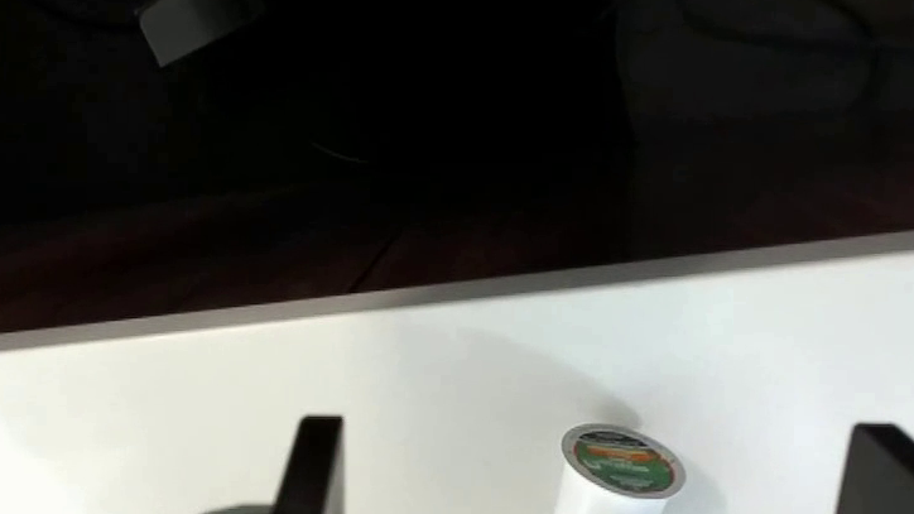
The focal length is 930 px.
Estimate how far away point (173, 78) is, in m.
1.188
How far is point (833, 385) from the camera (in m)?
0.370
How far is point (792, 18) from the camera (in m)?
1.095
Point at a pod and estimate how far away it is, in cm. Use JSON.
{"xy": [612, 512], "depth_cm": 34.9}
